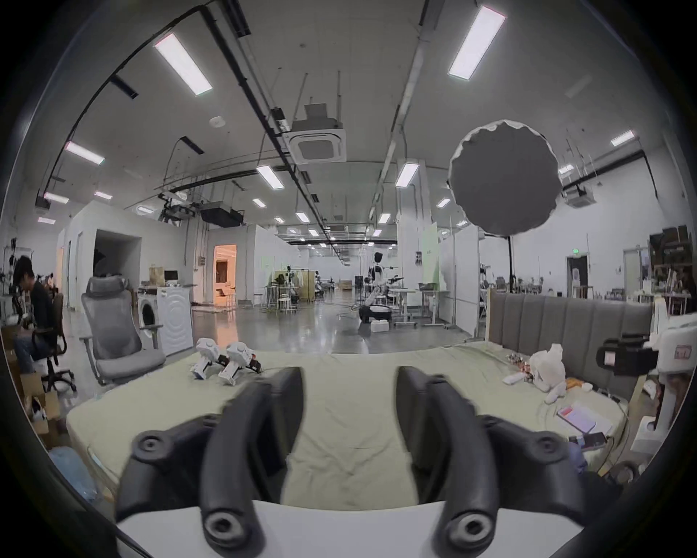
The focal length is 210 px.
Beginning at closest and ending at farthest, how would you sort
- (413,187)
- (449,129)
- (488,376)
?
(488,376)
(449,129)
(413,187)

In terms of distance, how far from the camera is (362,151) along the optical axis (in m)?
5.811

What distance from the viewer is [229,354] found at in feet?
2.681

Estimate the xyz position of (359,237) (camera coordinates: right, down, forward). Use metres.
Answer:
(0.410, -1.700, 8.189)

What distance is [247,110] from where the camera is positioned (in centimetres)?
358.7

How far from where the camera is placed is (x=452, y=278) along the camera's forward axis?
11.942ft

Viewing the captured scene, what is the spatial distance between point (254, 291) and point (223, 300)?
4.710 feet

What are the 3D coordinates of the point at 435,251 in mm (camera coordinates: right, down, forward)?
(1810, -590, 4031)

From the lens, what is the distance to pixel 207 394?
61.6cm

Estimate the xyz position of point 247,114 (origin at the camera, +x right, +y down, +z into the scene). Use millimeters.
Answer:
(-2611, -4237, 3736)

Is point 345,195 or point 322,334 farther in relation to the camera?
point 345,195

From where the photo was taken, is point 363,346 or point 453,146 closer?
point 363,346

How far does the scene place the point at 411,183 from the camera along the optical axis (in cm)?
630.4

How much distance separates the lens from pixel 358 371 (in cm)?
95.7

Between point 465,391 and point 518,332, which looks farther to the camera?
point 518,332

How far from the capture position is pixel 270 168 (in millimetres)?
3925

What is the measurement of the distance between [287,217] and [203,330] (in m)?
5.942

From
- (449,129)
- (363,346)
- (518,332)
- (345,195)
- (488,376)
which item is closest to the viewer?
(488,376)

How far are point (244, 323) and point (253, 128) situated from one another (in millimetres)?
5178

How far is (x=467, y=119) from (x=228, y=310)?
869.6 centimetres

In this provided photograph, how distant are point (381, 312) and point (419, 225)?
3454 millimetres

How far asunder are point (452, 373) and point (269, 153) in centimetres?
695.4

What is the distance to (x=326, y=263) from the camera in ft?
25.736
